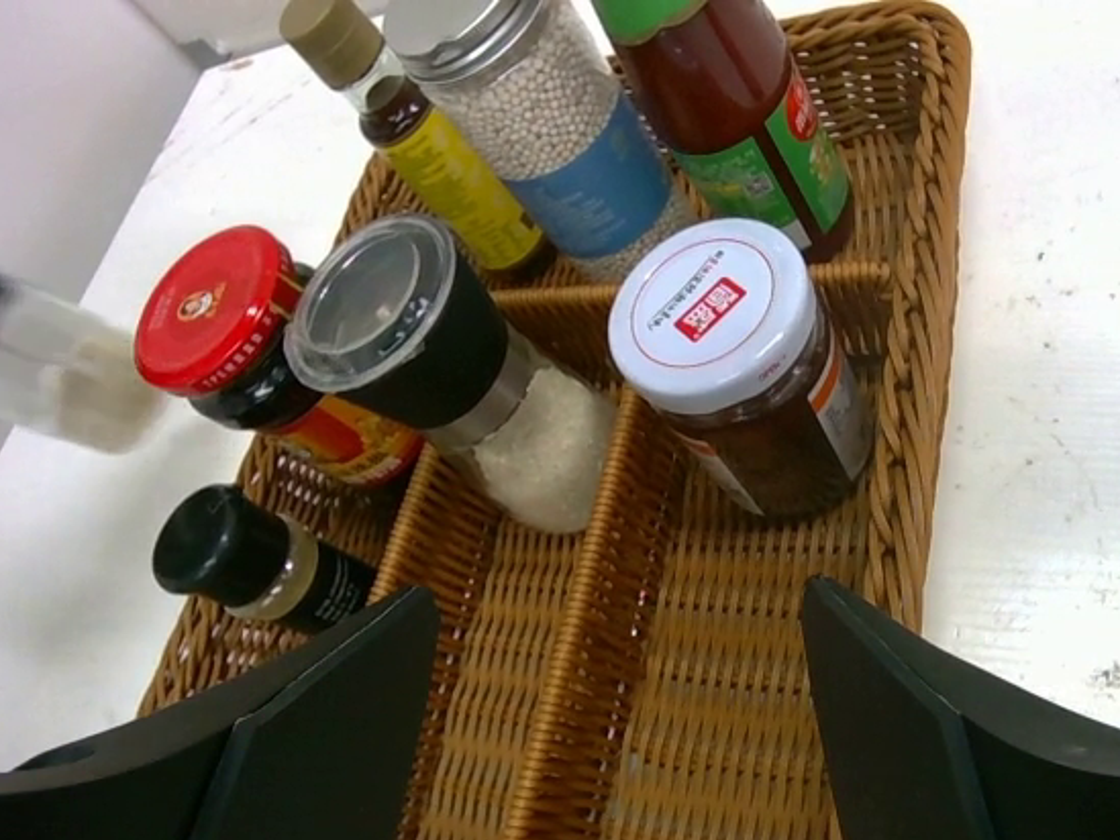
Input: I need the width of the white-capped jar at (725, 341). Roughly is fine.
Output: 56 millimetres.
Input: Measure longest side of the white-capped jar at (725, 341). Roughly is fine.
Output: 105 millimetres.
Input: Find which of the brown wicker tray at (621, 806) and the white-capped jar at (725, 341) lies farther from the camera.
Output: The brown wicker tray.
